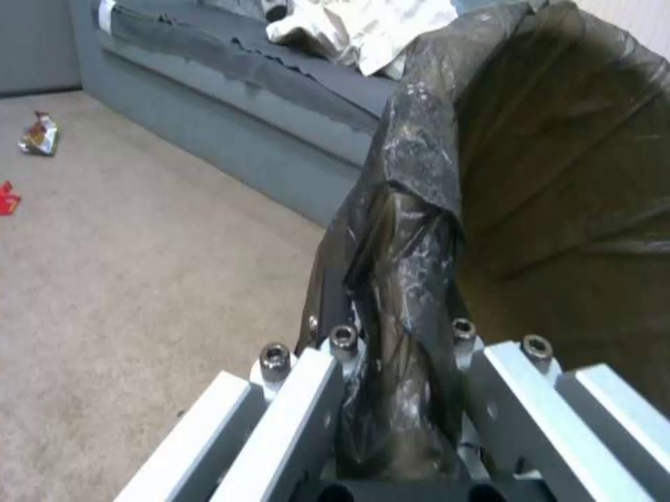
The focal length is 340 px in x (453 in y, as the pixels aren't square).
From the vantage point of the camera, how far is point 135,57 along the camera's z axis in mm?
1107

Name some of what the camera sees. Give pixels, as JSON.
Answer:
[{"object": "trash can", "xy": [412, 229]}]

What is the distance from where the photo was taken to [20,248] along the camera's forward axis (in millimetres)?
696

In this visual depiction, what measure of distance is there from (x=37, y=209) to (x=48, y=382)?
0.469m

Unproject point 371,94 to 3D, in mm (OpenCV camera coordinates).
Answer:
(86, -299, 828)

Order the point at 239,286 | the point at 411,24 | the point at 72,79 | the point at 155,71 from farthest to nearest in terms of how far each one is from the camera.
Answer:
the point at 72,79
the point at 155,71
the point at 411,24
the point at 239,286

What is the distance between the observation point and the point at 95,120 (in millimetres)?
1226

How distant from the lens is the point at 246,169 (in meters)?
1.028

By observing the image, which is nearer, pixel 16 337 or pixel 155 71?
pixel 16 337

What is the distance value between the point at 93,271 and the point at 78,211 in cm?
21.9

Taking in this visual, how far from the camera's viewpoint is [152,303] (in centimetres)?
65.1

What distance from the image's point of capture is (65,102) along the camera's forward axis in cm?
130.4

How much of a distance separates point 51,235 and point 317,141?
61.6cm

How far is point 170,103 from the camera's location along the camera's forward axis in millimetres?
1118

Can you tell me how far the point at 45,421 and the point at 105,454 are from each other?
98 millimetres

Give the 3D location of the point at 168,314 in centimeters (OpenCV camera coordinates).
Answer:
(-31.3, 7.7, 63.8)

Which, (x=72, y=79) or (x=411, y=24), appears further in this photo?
(x=72, y=79)

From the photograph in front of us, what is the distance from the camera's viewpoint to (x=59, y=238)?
2.431ft
